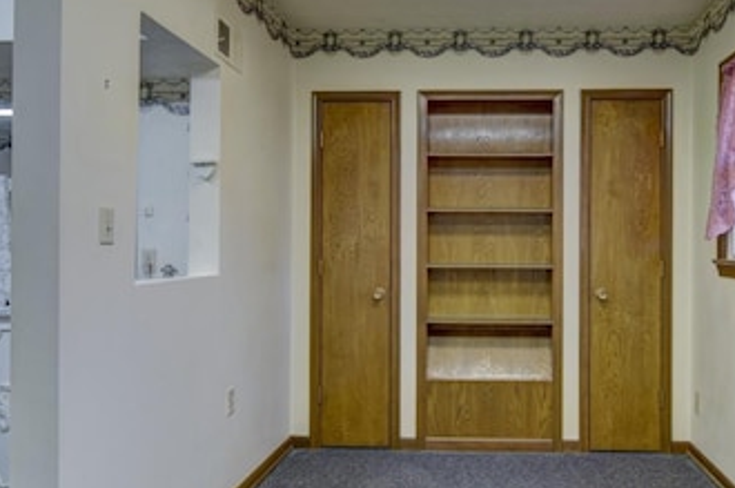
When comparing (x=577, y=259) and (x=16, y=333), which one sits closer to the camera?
(x=16, y=333)

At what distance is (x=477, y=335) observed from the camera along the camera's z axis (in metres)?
3.77

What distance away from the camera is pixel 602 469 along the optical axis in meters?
3.14

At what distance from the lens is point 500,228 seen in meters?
3.70

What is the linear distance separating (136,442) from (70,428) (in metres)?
0.38

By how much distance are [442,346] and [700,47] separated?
7.77 ft

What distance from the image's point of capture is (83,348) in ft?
6.29

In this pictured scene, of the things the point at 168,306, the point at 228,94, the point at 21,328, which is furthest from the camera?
the point at 228,94

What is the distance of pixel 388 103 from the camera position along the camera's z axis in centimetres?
367

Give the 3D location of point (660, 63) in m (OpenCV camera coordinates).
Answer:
(1.76, -1.08, 3.30)

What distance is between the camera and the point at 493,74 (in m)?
3.52

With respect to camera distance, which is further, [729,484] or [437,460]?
[437,460]

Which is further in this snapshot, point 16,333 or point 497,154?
point 497,154

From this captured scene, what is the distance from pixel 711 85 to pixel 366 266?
87.7 inches

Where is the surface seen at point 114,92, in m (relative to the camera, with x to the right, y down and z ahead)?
(-0.77, -0.48, 2.07)

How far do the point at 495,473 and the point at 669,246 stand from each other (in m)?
1.65

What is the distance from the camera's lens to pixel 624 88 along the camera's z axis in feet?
11.0

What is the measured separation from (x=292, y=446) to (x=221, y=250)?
1.49m

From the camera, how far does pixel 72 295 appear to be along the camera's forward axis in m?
1.87

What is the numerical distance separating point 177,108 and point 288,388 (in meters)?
1.76

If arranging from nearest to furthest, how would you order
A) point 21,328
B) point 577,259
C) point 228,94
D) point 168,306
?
point 21,328
point 168,306
point 228,94
point 577,259

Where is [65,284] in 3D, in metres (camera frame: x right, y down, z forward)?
(-0.81, 0.11, 1.84)

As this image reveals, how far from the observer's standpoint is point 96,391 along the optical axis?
78.1 inches
